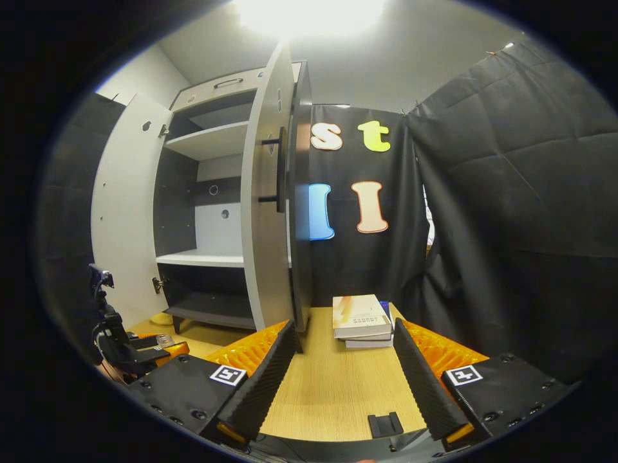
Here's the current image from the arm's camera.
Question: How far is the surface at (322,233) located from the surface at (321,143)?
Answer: 611 millimetres.

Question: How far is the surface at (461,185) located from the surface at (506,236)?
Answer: 324 millimetres.

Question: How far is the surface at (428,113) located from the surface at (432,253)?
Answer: 934 millimetres.

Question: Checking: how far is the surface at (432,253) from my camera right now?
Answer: 984 millimetres.

